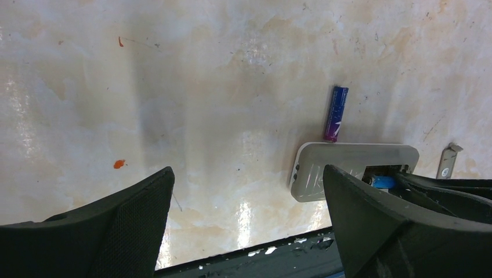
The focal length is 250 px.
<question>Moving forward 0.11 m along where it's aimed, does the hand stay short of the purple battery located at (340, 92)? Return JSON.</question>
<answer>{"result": false}</answer>
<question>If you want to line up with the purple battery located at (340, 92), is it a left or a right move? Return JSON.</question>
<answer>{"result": "right"}</answer>
